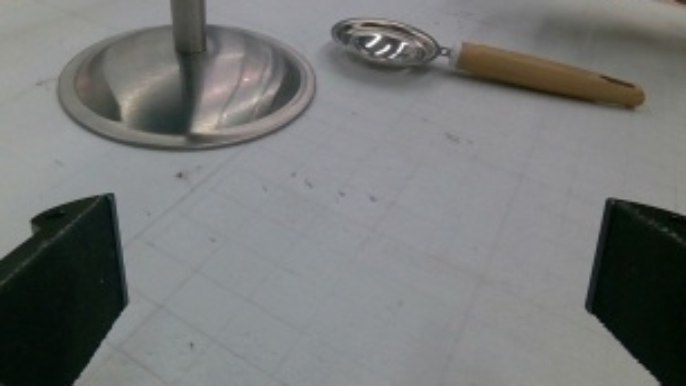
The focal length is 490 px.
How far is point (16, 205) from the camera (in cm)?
20.1
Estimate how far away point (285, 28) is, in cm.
36.4
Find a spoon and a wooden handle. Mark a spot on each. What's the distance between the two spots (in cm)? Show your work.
Spoon: at (395, 46), depth ≈ 33.0 cm
Wooden handle: at (501, 66), depth ≈ 31.5 cm
Offset in the image plane ≈ 6.8 cm
Depth offset = 33.0 - 31.5 = 1.5 cm
Total distance = √(offset in the image plane² + depth offset²) = √(6.8² + 1.5²) = 7.0 cm
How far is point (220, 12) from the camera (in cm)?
37.5
